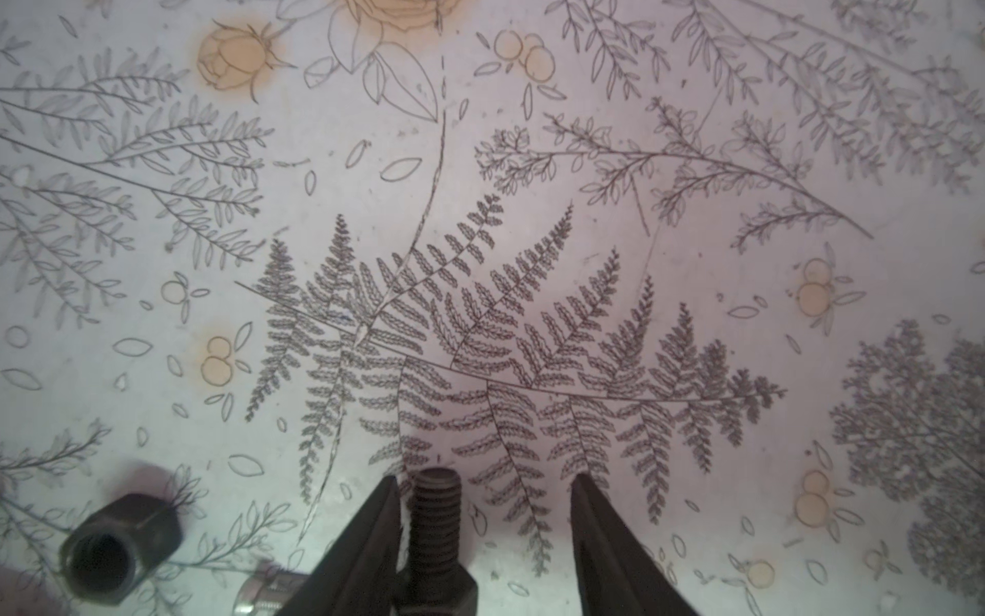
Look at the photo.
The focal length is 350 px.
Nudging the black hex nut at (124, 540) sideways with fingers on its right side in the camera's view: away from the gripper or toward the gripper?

away from the gripper

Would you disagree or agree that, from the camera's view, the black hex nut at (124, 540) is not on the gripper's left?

disagree

